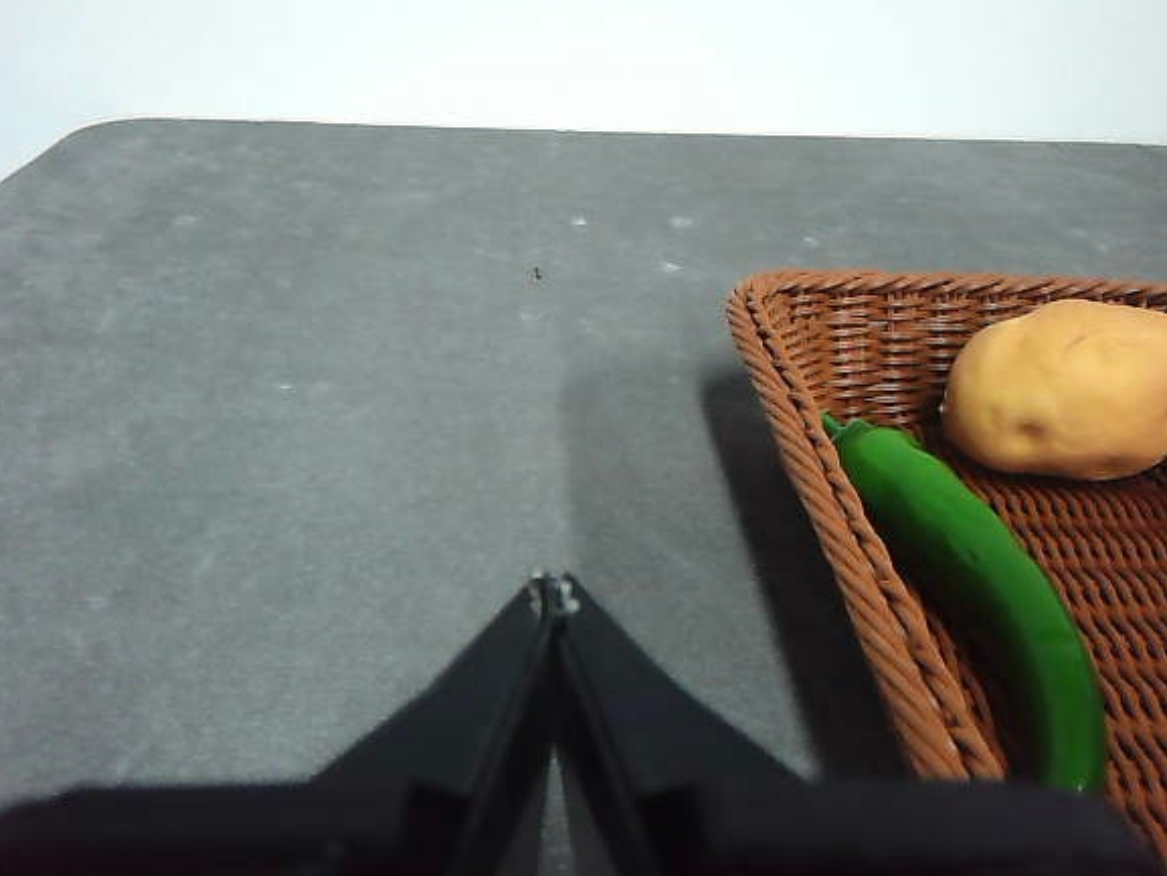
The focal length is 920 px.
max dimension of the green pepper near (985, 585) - 12.4 cm
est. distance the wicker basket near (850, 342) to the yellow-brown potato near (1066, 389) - 8.5 cm
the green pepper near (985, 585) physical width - 3.0 cm
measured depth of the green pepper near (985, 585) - 25.9 cm
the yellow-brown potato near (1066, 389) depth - 30.9 cm
